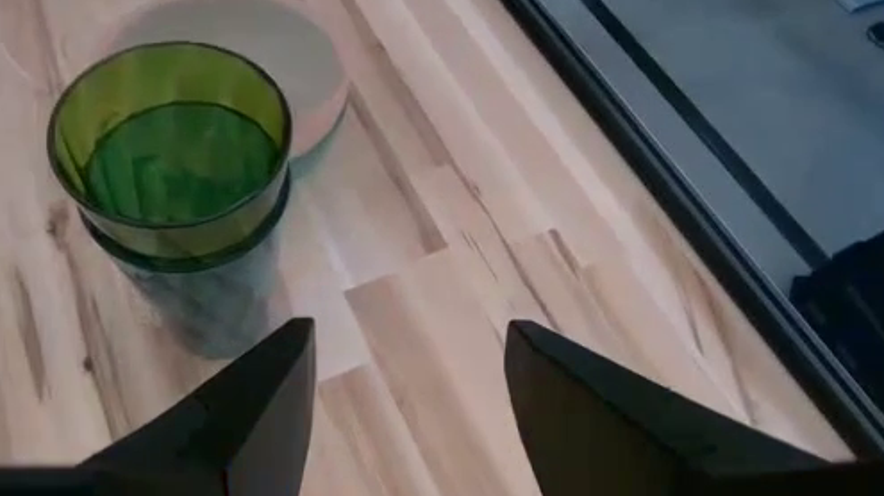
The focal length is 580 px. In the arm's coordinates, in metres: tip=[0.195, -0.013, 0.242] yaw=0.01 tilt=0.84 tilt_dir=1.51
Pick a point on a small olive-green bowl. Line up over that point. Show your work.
Small olive-green bowl: at (170, 147)
Going straight down, the gripper lands at: (345, 486)
Gap right in the picture ≈ -0.089 m
Gap up in the picture ≈ 0.129 m
Picture right, in the arm's axes = (cos(yaw), sin(yaw)) = (cos(0.01), sin(0.01)) = (1.000, 0.010)
Picture up, in the arm's axes = (-sin(yaw), cos(yaw)) = (-0.010, 1.000)
Move = gap right × picture right + gap up × picture up = -0.089 × (1.000, 0.010) + 0.129 × (-0.010, 1.000) = (-0.090, 0.128) m
Target = tip + move = (0.195, -0.013) + (-0.090, 0.128) = (0.105, 0.115) m
Distance to move = √((-0.090)² + 0.128²) = 0.156 m
Lined up before moving (within 0.02 m)? 0.156 ≥ 0.02, so no
